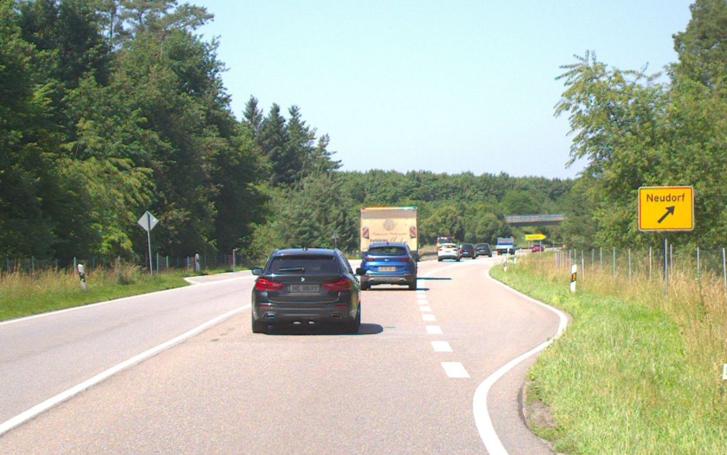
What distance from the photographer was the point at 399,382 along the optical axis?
74.5ft

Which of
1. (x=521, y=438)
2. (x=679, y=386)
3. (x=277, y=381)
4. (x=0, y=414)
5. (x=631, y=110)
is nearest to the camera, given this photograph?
(x=521, y=438)

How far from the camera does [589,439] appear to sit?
15495mm

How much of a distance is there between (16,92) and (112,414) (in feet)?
186

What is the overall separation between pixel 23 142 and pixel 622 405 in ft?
178

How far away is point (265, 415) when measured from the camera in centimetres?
1817

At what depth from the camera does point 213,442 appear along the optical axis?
51.4 feet

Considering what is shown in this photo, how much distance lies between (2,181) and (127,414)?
51.1m

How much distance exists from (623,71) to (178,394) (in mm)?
53632

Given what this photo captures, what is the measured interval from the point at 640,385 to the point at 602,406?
1.51 meters

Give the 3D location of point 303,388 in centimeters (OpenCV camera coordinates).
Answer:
(-64, 170, 2160)

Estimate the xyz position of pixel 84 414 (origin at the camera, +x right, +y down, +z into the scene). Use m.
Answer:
(-2.46, 1.64, 17.99)

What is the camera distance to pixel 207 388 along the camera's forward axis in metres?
21.4

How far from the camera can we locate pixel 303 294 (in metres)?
34.0

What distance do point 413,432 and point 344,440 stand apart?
0.96 m

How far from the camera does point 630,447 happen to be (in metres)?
14.3

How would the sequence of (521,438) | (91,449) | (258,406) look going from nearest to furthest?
(91,449), (521,438), (258,406)

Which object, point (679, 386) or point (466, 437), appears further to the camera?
point (679, 386)

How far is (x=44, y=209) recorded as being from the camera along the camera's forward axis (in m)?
73.4

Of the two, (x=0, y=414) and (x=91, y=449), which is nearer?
(x=91, y=449)

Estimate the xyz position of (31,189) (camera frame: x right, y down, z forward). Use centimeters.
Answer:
(-1188, -135, 7305)

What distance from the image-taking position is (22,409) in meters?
18.5

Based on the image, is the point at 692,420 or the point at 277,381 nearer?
the point at 692,420
